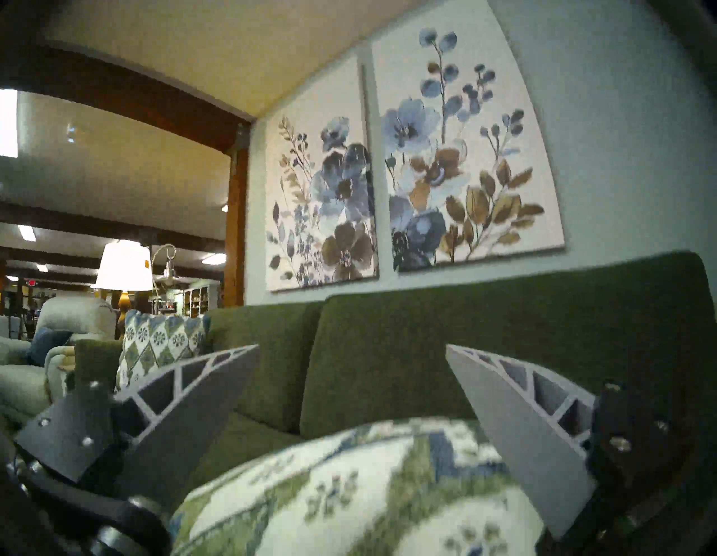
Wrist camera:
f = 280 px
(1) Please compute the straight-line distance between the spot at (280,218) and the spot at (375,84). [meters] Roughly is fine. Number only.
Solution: 0.9
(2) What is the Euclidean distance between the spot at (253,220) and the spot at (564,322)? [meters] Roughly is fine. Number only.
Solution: 1.9
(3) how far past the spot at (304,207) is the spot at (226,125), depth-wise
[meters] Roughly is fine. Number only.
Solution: 0.4
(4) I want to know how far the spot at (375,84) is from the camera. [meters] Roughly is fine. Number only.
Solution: 1.3
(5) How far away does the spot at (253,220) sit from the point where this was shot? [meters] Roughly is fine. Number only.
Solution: 1.9
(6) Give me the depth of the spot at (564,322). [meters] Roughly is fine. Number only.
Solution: 0.5
